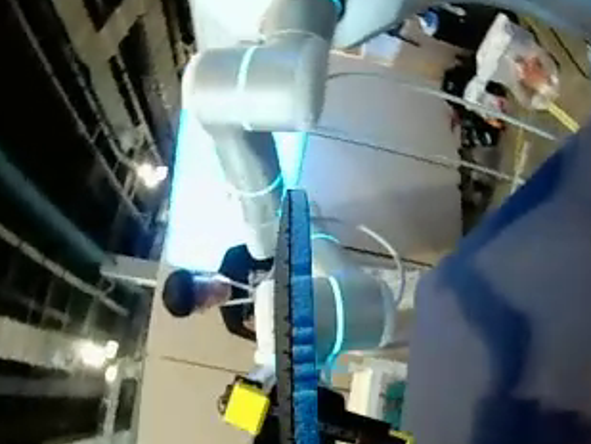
Estimate the real-world distance between pixel column 64, row 242 and pixel column 569, row 318. Use a full sentence.
Between pixel column 64, row 242 and pixel column 569, row 318, the distance is 5.87 meters.
Can you tell how far the insole seen at column 301, row 332 is from the camera? Use a full sentence.
The insole seen at column 301, row 332 appears at a camera distance of 0.10 meters.
What's the depth of pixel column 389, row 25 in this frame? Use a full sentence.
Pixel column 389, row 25 appears at a camera distance of 0.66 meters.
How far does the camera sit from pixel column 446, row 184? Use a full sentence.
The distance between the lens and pixel column 446, row 184 is 2.65 meters.
does pixel column 569, row 318 sit closer to the lens than pixel column 64, row 242 does
Yes or no?
yes
Is pixel column 58, row 293 nearer the camera than pixel column 148, row 140, or is it the reverse? Use a full sentence.
Comparing how far pixel column 58, row 293 and pixel column 148, row 140 are from the camera, the nearer is pixel column 58, row 293.
What is the direct line distance between the insole seen at column 301, row 332 and pixel column 532, row 83? Use a full sentence.
The 3D distance between the insole seen at column 301, row 332 and pixel column 532, row 83 comes to 2.27 meters.
